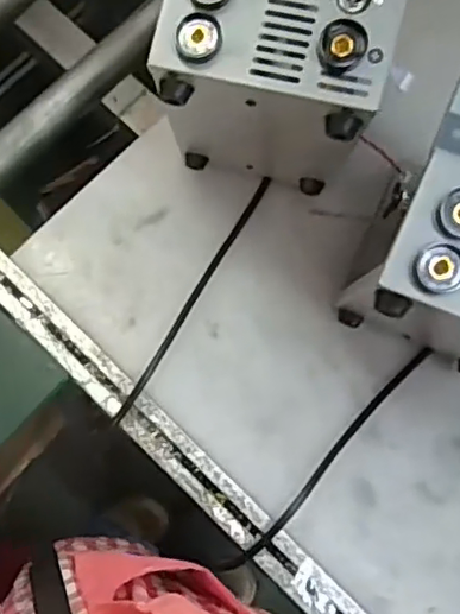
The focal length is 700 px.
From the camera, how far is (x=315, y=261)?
726 mm

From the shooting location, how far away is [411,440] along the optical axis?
2.277ft

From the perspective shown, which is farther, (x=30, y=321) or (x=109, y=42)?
(x=109, y=42)

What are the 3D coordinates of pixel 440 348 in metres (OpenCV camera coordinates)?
(0.202, 0.041, 0.716)

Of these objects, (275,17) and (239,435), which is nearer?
(275,17)

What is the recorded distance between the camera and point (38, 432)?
4.108 feet

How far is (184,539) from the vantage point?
49.43 inches

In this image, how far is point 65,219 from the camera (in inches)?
27.99

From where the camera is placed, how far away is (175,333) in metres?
0.697

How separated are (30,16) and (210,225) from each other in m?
0.481

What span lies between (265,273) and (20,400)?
0.277 meters

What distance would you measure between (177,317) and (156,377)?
0.211ft

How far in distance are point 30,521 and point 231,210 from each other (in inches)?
31.28

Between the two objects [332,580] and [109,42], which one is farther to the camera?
[109,42]

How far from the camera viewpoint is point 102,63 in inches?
30.63

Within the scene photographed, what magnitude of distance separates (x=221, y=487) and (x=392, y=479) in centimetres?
16.4

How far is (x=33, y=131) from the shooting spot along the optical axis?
0.742m

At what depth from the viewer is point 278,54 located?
0.473 metres

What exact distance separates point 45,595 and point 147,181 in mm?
423

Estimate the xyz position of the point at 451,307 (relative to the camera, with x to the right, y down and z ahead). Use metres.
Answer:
(0.134, 0.000, 0.452)

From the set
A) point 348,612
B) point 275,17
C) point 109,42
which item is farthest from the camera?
point 109,42

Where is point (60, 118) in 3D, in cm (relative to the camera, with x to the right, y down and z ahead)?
(-18.9, -20.9, 75.6)

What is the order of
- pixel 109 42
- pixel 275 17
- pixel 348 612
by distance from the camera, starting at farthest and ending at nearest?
pixel 109 42, pixel 348 612, pixel 275 17
